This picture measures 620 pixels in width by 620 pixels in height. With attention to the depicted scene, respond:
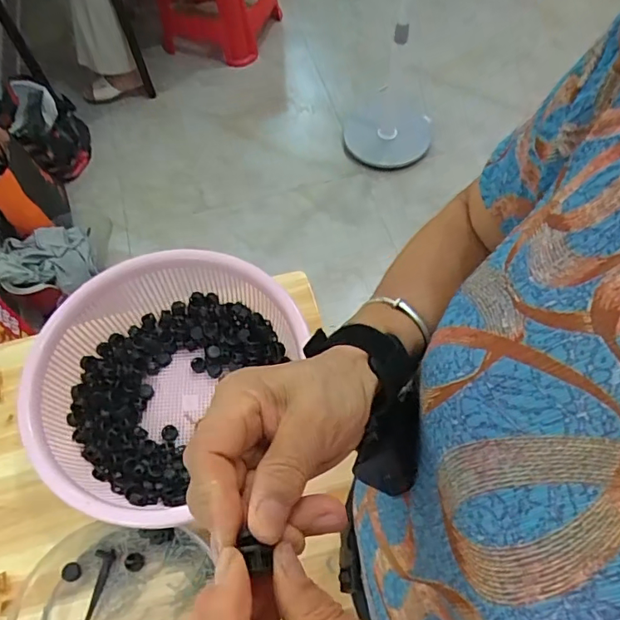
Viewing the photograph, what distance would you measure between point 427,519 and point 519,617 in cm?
8.3

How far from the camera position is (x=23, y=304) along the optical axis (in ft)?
4.646

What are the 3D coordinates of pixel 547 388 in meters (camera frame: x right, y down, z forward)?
(0.089, 0.030, 0.197)

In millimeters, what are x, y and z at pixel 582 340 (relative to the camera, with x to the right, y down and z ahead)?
(98, 11, 190)

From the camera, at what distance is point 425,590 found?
0.870ft

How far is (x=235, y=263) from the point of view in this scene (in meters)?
0.574

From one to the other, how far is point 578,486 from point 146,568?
0.459 metres

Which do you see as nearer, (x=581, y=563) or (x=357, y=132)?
(x=581, y=563)

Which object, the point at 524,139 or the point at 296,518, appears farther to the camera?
the point at 524,139

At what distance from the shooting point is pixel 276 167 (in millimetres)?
1956

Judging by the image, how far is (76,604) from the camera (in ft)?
1.635

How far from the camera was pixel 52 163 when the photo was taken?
175.1 centimetres

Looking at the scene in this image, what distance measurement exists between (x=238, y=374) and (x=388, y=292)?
140 millimetres

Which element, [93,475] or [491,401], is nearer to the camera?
[491,401]

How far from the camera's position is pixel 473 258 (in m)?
0.355

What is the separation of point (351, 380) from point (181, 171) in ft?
5.922

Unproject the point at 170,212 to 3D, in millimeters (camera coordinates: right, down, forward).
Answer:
(-503, -352, 1889)

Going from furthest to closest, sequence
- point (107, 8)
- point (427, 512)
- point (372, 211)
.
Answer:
point (107, 8)
point (372, 211)
point (427, 512)

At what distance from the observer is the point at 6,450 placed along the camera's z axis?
57.8 centimetres

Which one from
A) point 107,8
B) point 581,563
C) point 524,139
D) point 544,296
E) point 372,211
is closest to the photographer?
point 581,563

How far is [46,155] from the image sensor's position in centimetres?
173.7

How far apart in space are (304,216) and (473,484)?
5.184 ft

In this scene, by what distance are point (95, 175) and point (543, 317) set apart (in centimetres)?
188.9
